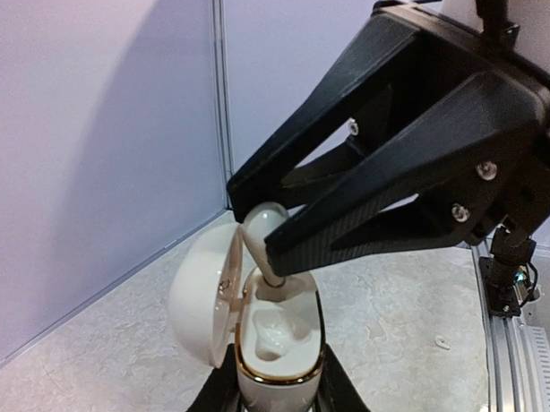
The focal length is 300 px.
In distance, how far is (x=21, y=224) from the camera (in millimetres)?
407

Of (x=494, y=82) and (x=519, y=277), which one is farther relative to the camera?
(x=519, y=277)

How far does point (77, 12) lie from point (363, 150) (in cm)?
61.8

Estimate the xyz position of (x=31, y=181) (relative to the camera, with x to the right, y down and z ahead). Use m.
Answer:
(-0.428, -0.041, 0.418)

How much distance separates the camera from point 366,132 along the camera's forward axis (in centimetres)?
11.2

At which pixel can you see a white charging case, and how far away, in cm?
(278, 366), 6.3 cm

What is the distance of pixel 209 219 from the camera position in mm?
893

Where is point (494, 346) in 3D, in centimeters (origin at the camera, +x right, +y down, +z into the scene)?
(35.7, 23.1, 37.2)

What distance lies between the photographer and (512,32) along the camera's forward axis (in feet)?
0.214

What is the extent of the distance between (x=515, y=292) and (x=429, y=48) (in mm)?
614

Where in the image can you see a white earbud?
(262, 229)

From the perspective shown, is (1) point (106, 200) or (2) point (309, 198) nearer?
(2) point (309, 198)

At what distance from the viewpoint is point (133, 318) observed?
494 millimetres

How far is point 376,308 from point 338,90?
0.501 m

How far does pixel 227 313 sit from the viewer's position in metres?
0.075

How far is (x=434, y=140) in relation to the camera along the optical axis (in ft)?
0.206

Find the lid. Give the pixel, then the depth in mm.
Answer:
(203, 303), 63 mm

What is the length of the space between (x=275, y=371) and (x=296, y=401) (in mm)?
12

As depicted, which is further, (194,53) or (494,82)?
(194,53)

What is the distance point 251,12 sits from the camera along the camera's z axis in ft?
2.424
